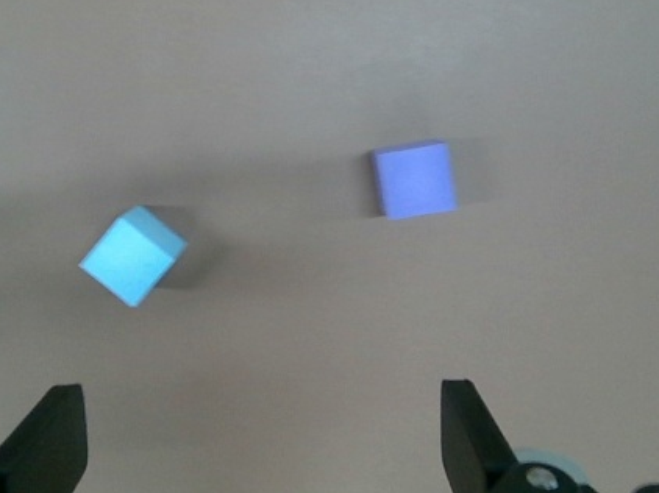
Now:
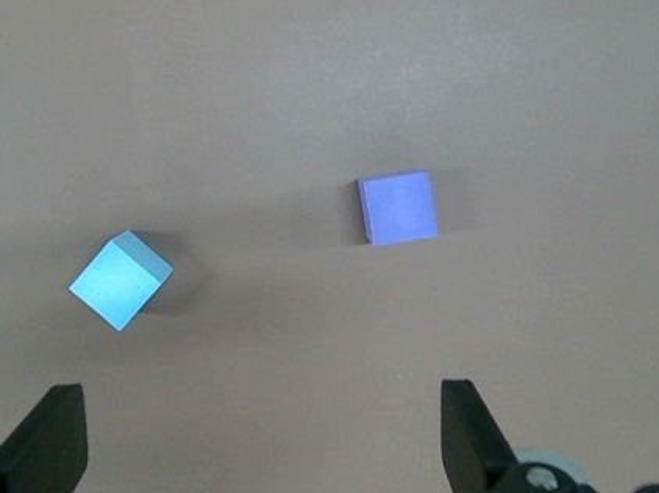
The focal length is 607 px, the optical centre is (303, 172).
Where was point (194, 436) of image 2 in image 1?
[210, 408]
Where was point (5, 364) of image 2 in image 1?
[21, 339]
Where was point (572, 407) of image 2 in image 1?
[591, 379]
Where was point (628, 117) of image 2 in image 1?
[656, 83]
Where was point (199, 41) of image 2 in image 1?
[206, 9]
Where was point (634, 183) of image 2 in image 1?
out of view
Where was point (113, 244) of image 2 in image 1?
[123, 220]
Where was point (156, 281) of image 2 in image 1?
[169, 256]
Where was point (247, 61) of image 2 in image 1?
[257, 29]
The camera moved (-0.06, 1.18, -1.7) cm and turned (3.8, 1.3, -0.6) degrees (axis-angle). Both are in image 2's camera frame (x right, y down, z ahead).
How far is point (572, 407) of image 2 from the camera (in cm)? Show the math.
In image 1: (591, 379)
Lens distortion: small
Corrected for the turn = (591, 379) rotated by (-3.8, -1.3, 0.6) degrees = (579, 426)
Disparity in y = 426 − 407 = 19 px
Pixels from centre = 426 − 172 = 254 px
Depth = (focal length × move down − pixels from centre × move ahead) / disparity = (607 × 1.18 − 254 × (-1.7)) / 19 = (716.26 − (-431.8)) / 19 = 1148.06 / 19 = 60.4 cm
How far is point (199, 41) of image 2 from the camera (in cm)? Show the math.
In image 1: (206, 9)
Lens distortion: small
Corrected for the turn = (206, 9) rotated by (-3.8, -1.3, 0.6) degrees = (195, 50)
Disparity in y = 50 − 41 = 9 px, too small to triangulate
Estimated depth ≈ 59.3 cm
